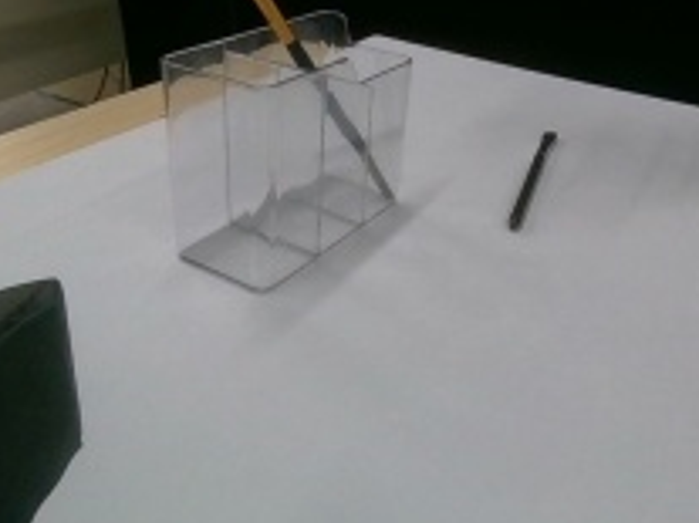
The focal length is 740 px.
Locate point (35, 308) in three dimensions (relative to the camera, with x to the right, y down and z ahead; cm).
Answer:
(-3.5, 0.5, 8.1)

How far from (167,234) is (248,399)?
0.439ft

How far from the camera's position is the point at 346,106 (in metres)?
0.344

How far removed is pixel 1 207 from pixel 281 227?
170mm

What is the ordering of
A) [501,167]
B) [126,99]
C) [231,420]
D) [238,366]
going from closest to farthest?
[231,420] < [238,366] < [501,167] < [126,99]

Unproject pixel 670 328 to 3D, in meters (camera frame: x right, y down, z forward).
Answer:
(0.149, 0.031, 0.338)

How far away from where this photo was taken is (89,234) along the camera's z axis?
0.380m

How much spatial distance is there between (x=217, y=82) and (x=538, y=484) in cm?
19.9

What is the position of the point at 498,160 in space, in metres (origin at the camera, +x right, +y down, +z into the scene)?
(0.100, -0.068, 0.492)

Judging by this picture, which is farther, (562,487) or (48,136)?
(48,136)

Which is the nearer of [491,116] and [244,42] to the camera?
[244,42]

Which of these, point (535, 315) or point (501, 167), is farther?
point (501, 167)

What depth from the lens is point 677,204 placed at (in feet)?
1.476

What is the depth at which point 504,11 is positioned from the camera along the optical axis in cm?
104.6

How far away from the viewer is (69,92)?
1.833 m

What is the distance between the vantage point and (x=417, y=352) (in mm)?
314

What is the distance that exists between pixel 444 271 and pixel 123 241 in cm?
16.5

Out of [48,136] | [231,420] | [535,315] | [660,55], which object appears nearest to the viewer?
[231,420]

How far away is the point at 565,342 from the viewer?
0.326 meters

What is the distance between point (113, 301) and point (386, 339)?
0.125 metres

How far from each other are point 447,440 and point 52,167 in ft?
0.996

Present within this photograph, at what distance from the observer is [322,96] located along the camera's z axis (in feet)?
1.067

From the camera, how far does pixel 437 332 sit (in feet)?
1.074
